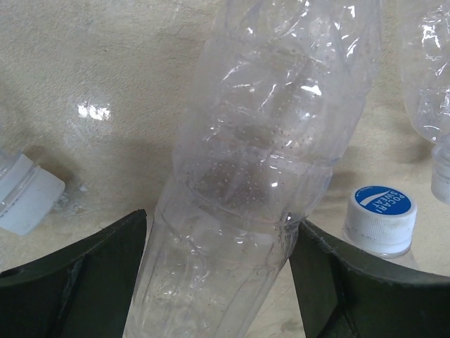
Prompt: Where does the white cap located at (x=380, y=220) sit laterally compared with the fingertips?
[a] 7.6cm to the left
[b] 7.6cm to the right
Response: [b] 7.6cm to the right

